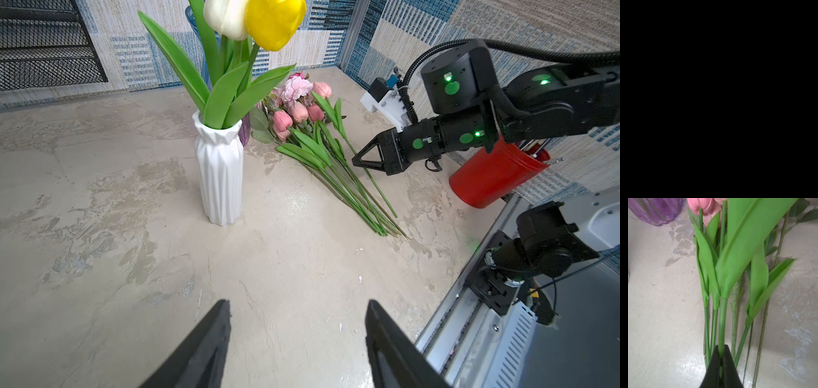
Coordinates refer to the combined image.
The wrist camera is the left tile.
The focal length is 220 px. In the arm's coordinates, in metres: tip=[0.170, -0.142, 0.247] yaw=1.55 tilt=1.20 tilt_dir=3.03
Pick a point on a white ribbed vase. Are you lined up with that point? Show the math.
White ribbed vase: pixel (220, 175)
Going straight down, the gripper lands at: (260, 362)
Offset right in the image: about -0.079 m
Offset up in the image: about 0.168 m
Image right, in the arm's axes = (cos(yaw), sin(yaw)) = (cos(1.55), sin(1.55)) = (0.021, 1.000)
Image up, in the arm's axes = (-sin(yaw), cos(yaw)) = (-1.000, 0.021)
Move = offset right * image right + offset up * image up = -0.079 * (0.021, 1.000) + 0.168 * (-1.000, 0.021) = (-0.170, -0.075) m
Goal = tip + move = (0.170, -0.142) + (-0.170, -0.075) = (0.000, -0.217) m
Length of the move = sqrt((-0.170)^2 + (-0.075)^2) = 0.186 m
Lined up (within 0.02 m)? 0.186 >= 0.02, so no
